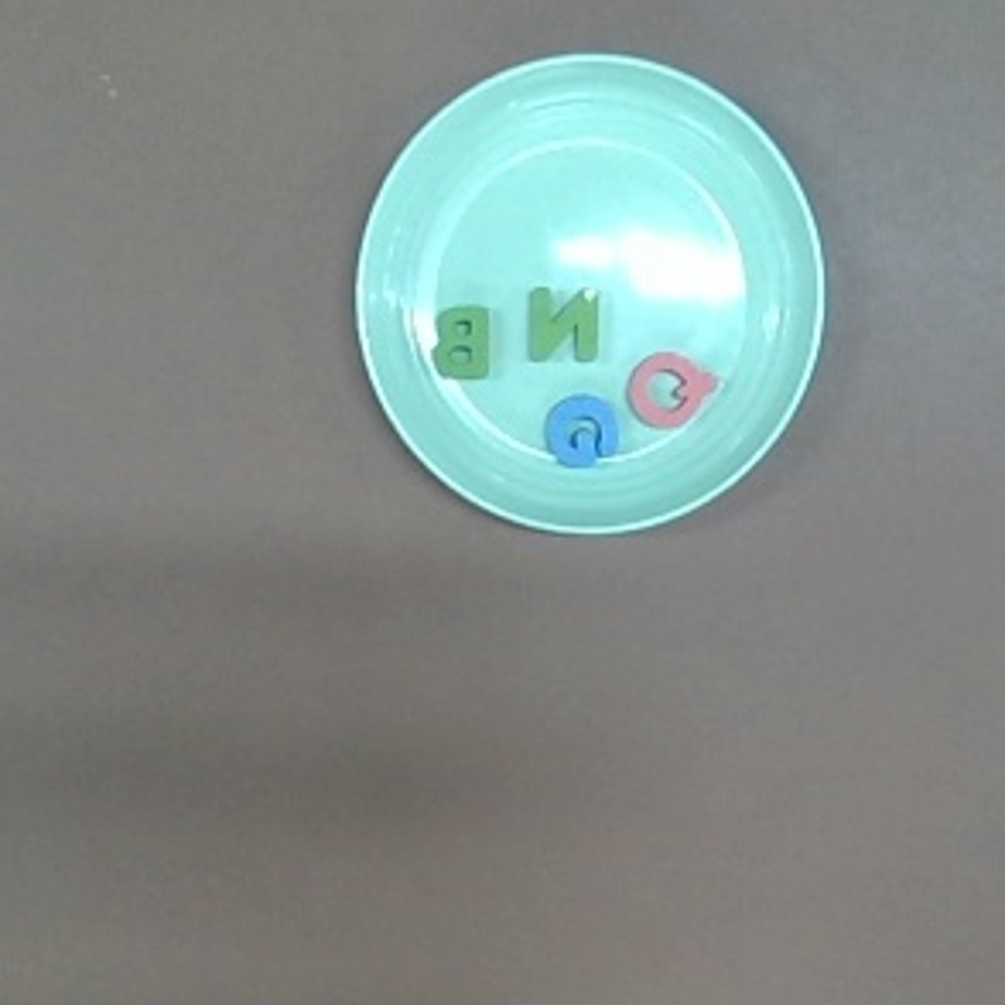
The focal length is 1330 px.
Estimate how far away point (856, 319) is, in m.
0.583
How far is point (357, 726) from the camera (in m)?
0.624
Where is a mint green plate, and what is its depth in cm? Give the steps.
Pixel: (589, 268)
Edges: (589, 56), (589, 531)
Span in pixels = 531 - 56 = 475 px
Real span ~ 20.0 cm
Distance = focal length * real span / span in pixels = 1330 * 20.0 / 475 = 56.0 cm
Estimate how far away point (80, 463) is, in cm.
60.3
